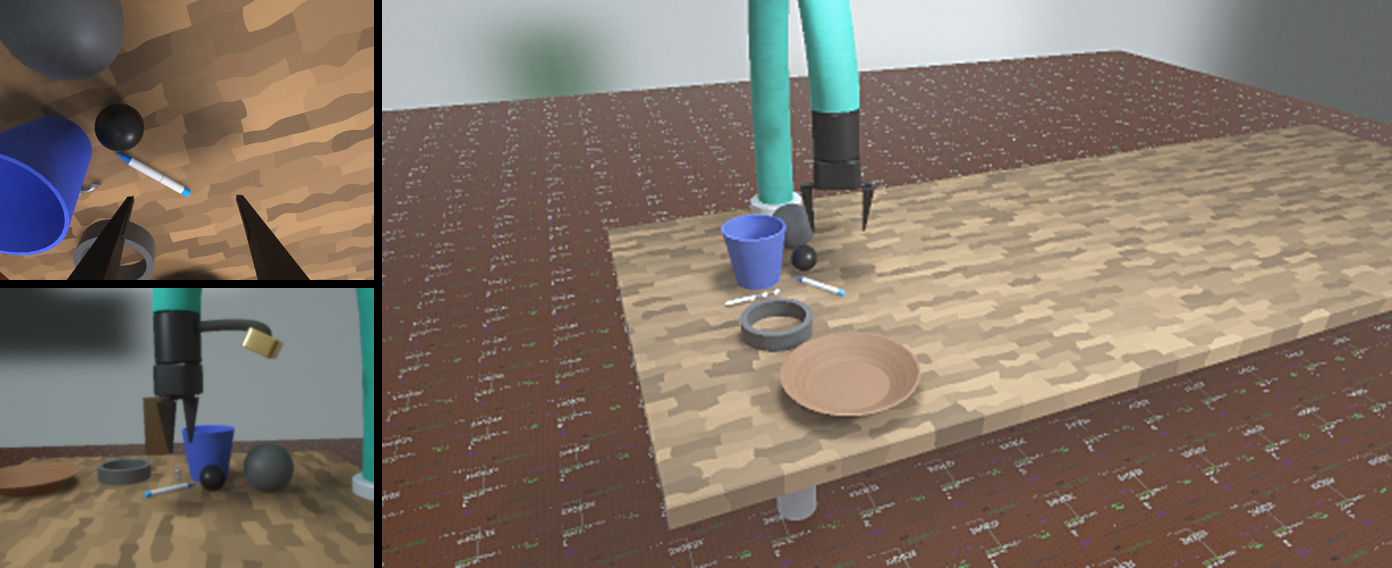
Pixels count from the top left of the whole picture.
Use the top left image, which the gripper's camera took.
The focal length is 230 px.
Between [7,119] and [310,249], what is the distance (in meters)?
0.363

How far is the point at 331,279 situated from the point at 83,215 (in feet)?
1.101

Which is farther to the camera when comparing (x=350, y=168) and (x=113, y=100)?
(x=350, y=168)

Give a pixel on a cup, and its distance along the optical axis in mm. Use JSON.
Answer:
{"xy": [8, 191], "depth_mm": 189}

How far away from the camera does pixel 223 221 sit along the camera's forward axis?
270mm

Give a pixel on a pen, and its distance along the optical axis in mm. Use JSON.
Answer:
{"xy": [155, 174], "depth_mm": 228}

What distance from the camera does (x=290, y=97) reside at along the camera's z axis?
0.203 metres

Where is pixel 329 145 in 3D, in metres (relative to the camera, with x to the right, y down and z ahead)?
(0.134, 0.006, 0.227)

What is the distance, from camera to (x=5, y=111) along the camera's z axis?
202 mm

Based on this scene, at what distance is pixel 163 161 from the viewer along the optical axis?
0.230 meters

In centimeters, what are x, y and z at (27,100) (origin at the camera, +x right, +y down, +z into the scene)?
(-14.0, -3.5, 19.8)

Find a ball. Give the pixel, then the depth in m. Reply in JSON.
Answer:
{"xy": [119, 127], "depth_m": 0.171}

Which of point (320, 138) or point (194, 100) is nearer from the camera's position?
point (194, 100)

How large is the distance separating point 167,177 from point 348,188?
0.190 m

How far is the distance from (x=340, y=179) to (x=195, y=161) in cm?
15.0

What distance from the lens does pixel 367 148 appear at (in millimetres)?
229

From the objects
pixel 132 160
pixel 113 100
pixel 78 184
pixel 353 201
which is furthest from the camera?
pixel 353 201

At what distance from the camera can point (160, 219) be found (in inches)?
10.49

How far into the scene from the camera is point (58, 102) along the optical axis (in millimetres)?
199

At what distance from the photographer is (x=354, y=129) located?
21.9 cm
